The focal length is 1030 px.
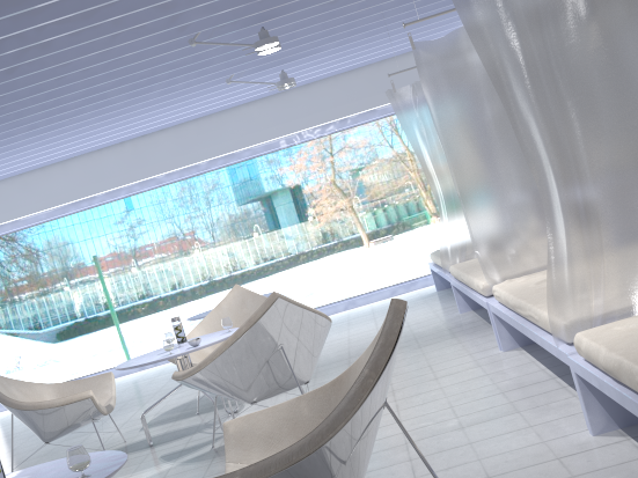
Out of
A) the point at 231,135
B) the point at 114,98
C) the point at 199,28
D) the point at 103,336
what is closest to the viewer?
the point at 199,28

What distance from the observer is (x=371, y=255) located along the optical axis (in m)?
12.8

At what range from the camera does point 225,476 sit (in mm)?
2665

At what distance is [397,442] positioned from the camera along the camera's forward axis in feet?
14.8

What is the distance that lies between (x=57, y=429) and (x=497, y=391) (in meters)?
2.72

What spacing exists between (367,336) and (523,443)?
4.58m

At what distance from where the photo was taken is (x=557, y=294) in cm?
384

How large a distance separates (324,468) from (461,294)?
5560 mm

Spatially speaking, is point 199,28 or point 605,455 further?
point 199,28

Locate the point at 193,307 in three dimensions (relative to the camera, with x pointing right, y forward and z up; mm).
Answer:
(-1580, 12891, -863)

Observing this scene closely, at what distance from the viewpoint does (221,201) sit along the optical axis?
12.8 m

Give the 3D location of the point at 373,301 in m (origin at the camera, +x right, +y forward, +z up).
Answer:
(0.59, 11.18, -0.68)

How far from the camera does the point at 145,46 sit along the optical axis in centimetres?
681

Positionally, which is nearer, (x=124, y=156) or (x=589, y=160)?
(x=589, y=160)

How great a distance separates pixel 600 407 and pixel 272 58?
5747 millimetres

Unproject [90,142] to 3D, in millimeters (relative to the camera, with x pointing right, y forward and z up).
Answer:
(-2387, 10699, 1004)

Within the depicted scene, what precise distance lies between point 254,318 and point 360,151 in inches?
307

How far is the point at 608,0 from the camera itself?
373 centimetres

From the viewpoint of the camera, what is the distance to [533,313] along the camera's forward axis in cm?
456

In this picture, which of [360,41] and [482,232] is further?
[360,41]

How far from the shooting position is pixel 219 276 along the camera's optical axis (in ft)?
42.2

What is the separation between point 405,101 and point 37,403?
12.6ft

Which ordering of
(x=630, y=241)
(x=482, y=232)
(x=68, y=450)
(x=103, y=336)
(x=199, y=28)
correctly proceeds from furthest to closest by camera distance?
(x=103, y=336)
(x=199, y=28)
(x=482, y=232)
(x=630, y=241)
(x=68, y=450)
